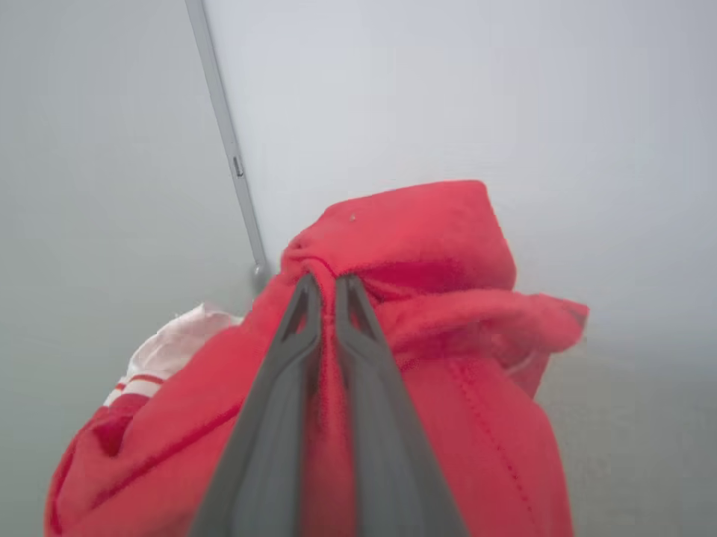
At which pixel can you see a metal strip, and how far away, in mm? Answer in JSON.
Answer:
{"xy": [228, 142], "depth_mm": 608}

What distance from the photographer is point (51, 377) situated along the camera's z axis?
0.430 m

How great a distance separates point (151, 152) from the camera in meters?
0.485

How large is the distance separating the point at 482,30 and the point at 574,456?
434 mm

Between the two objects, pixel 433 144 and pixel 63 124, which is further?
pixel 433 144

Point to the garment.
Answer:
(422, 245)

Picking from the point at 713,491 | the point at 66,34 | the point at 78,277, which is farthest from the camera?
the point at 78,277

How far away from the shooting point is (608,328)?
52.9cm

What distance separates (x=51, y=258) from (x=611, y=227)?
2.197 ft

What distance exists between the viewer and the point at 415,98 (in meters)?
0.471

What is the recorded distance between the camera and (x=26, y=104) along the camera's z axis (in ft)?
1.140

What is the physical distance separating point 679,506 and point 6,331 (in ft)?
2.132

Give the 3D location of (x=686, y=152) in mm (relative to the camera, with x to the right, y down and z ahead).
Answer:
(346, -122, 379)

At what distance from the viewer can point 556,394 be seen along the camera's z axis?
0.365m

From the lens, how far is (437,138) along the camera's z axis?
0.487m

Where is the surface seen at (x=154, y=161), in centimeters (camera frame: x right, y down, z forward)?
(-28.4, -15.0, 49.2)

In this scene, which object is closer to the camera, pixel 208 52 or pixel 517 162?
pixel 517 162

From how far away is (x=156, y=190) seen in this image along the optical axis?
1.654ft

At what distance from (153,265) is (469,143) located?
47.6 centimetres
